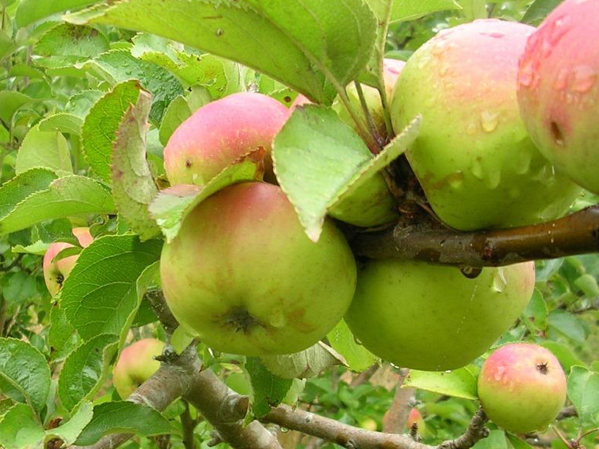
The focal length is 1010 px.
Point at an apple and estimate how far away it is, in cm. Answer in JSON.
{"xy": [476, 131], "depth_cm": 31.5}
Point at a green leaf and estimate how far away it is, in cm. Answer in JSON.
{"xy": [211, 28], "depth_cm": 32.2}
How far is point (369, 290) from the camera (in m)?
0.367
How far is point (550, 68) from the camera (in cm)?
28.2
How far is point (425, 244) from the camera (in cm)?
34.0
